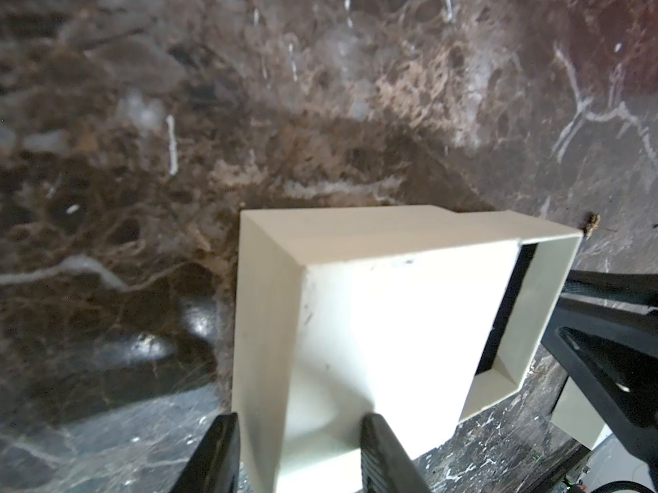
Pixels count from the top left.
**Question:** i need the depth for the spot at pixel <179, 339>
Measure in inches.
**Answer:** 3.6 inches

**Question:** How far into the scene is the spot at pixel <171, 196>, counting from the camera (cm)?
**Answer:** 7.8 centimeters

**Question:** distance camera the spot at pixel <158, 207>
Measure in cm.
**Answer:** 7.7 centimeters

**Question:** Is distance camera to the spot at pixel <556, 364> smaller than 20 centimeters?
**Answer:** no

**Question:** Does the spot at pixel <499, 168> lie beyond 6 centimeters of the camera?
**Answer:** yes

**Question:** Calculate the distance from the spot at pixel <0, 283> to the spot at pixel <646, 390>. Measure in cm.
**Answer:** 24.0 centimeters

